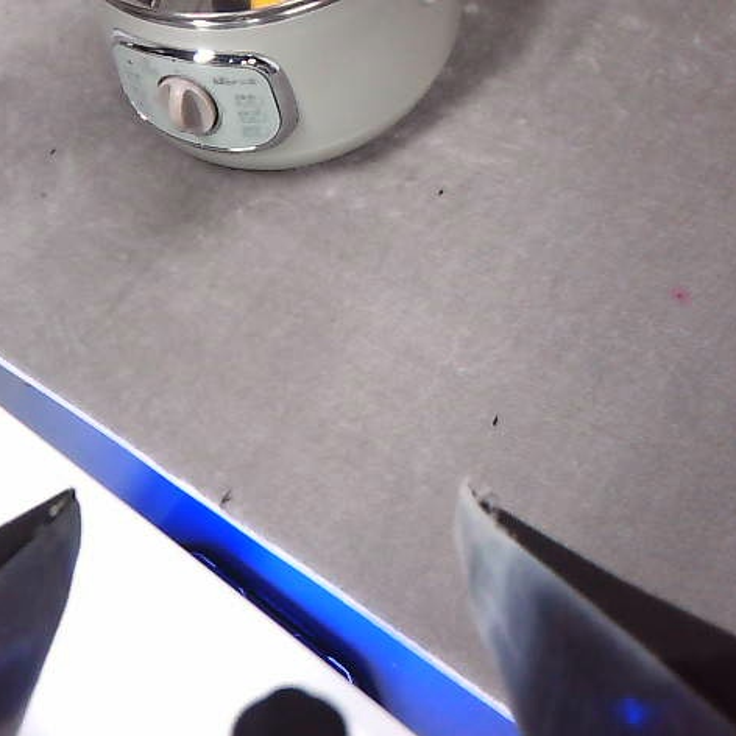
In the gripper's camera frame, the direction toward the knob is up.
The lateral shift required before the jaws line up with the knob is 5 cm left.
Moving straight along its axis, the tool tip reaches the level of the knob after 33 cm.
